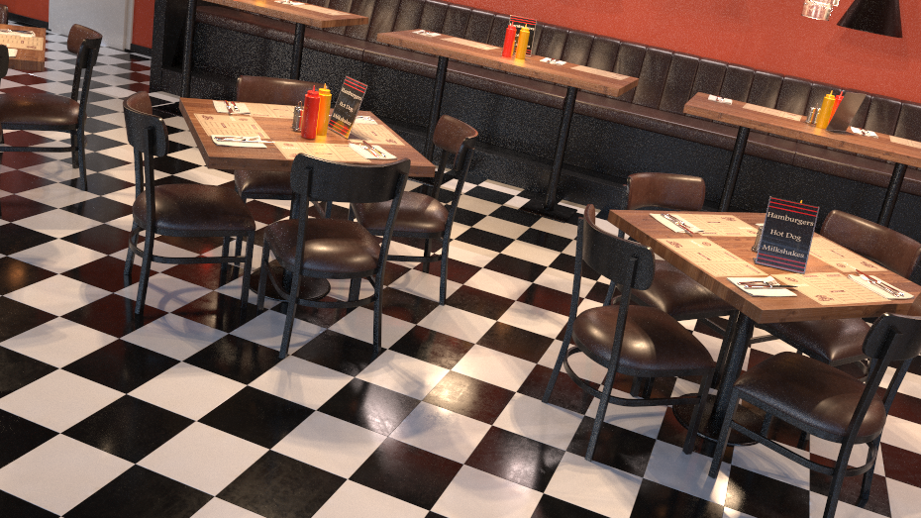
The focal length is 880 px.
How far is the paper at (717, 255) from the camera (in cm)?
335.7
